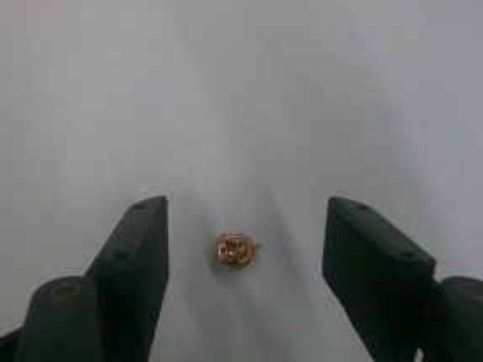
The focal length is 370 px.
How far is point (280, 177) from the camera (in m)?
0.128
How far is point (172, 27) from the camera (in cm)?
12.9
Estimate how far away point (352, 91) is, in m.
0.131
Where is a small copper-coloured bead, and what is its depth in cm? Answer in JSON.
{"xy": [236, 246], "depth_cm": 12.3}
